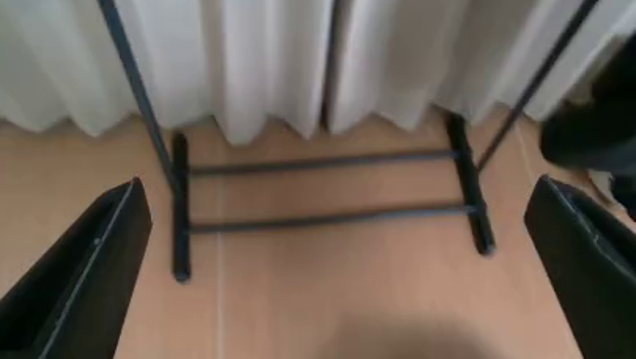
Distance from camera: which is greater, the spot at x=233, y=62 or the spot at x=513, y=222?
The spot at x=513, y=222.
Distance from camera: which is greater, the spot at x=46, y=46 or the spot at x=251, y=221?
The spot at x=251, y=221.
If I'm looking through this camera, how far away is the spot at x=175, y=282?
123.0 cm.
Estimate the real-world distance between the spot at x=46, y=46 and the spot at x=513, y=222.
117.9 cm.
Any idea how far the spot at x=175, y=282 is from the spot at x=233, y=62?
53.8 cm.
